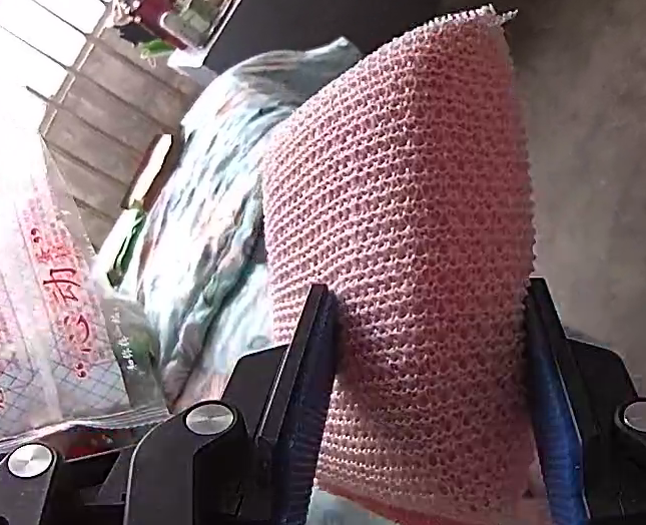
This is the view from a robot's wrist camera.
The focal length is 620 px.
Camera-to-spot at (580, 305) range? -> 743 mm
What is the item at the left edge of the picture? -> It is a clear plastic package with red Chinese characters printed on it.
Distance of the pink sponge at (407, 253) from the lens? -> 122 mm
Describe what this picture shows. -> A black gripper with blue-lined jaws holds a pink mesh-covered sponge, with a printed plastic package and a bundle of pale patterned fabric behind it.
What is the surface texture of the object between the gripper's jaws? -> A bumpy, woven mesh
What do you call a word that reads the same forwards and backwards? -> It is called a palindrome.
